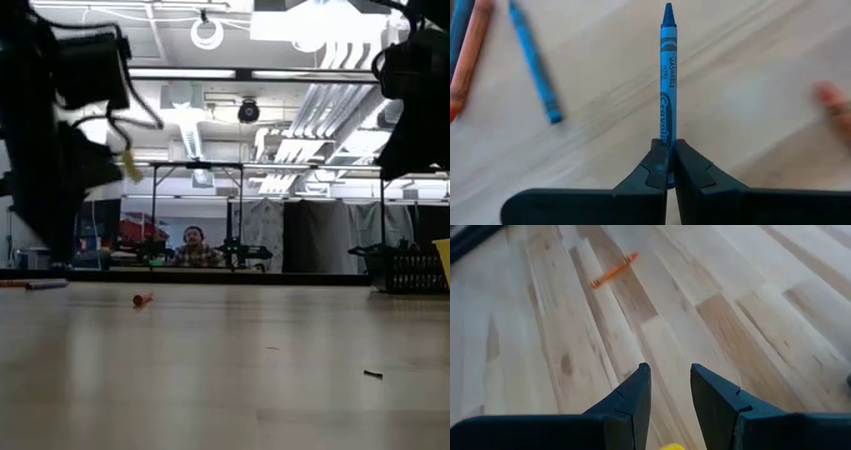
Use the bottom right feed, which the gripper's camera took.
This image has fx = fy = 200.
Is it an upward or downward move in the gripper's image to point at the orange-red crayon at pixel (614, 269)? Tell me briefly.
=> The answer is up.
How far left or right should I steer the arm to line up with the orange-red crayon at pixel (614, 269) in cm? Tell me briefly.
=> Something like 7.5 centimeters to the left.
How much more forward travel do the fingers need to be level with the orange-red crayon at pixel (614, 269) in cm? Tell me briefly.
=> It's 24.9 centimeters.
